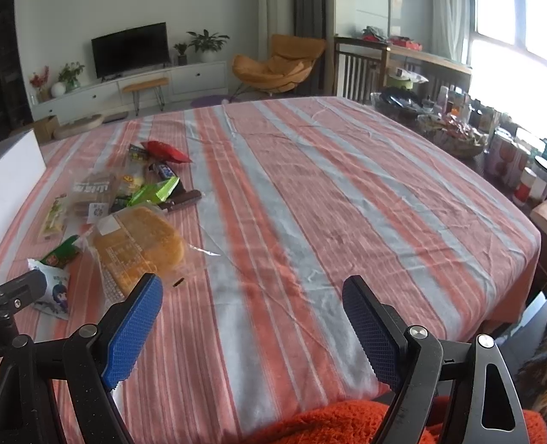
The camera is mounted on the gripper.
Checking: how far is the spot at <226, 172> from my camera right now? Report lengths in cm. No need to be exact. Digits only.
39
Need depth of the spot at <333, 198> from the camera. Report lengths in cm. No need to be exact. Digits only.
34
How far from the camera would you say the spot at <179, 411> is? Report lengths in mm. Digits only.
143
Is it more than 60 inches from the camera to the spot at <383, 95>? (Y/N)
N
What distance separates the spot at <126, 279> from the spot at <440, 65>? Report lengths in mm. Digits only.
3470
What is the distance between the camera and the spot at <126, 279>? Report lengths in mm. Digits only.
179
